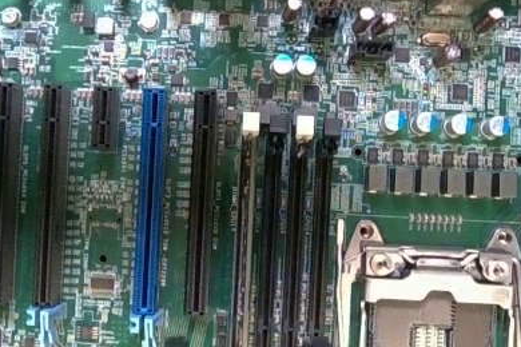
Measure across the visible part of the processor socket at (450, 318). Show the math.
Physical size ≈ 5.8 cm
Edges: (361, 313), (504, 321)
Apparent size = √((504 - 361)² + (321 - 313)²) = 143 px
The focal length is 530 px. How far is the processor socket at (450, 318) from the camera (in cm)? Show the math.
Distance from the camera = focal length · physical size / apparent size = 530 · 5.8 / 143 = 21.5 cm
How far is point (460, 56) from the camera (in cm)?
21.2
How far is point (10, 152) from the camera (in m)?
0.214
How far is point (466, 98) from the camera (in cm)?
21.3
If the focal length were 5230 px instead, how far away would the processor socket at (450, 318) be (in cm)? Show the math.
Distance from the camera = focal length · physical size / apparent size = 5230 · 5.8 / 143 = 212.1 cm
